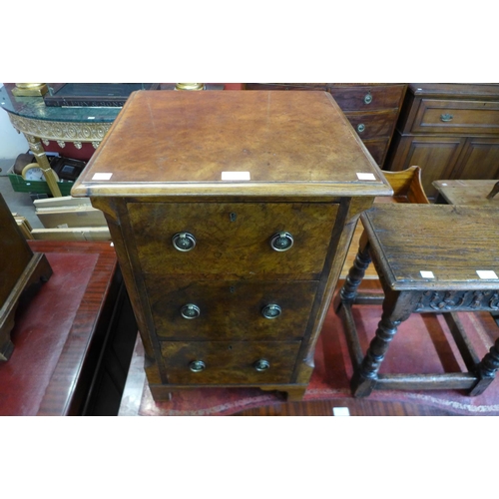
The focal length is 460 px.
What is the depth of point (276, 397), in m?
1.198
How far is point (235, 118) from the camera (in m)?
0.882
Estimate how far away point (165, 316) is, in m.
0.919
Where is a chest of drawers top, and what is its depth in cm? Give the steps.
Position in the image: (231, 148)
Edge pixels: (96, 151), (362, 148)
Size in the image = sqrt((362 - 96)**2 + (151 - 148)**2) = 266 px
Physical size ~ 46.2 cm
Distance from the camera = focal length * physical size / size in the image = 460 * 46.2 / 266 = 79.9 cm
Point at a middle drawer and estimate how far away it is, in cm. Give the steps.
Position in the image: (230, 309)
Edge pixels: (152, 307), (309, 309)
Size in the image = sqrt((309 - 152)**2 + (309 - 307)**2) = 157 px
Physical size ~ 31.4 cm
Distance from the camera = focal length * physical size / size in the image = 460 * 31.4 / 157 = 92.0 cm
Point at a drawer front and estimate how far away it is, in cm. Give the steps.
Position in the image: (234, 237)
Edge pixels: (136, 237), (329, 239)
Size in the image = sqrt((329 - 136)**2 + (239 - 237)**2) = 193 px
Physical size ~ 33.2 cm
Distance from the camera = focal length * physical size / size in the image = 460 * 33.2 / 193 = 79.1 cm
